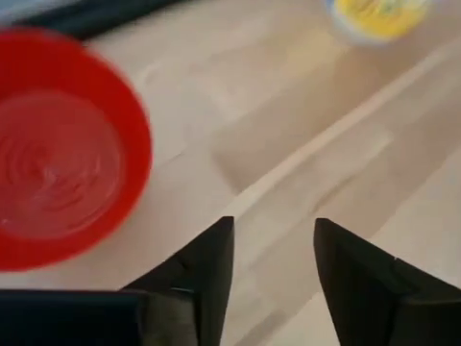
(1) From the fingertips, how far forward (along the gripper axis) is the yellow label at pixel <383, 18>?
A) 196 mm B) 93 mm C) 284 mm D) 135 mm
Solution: A) 196 mm
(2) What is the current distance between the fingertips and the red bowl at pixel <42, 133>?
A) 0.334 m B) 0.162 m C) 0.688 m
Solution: B) 0.162 m
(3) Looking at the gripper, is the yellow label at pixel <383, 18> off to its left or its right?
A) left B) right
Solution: B) right
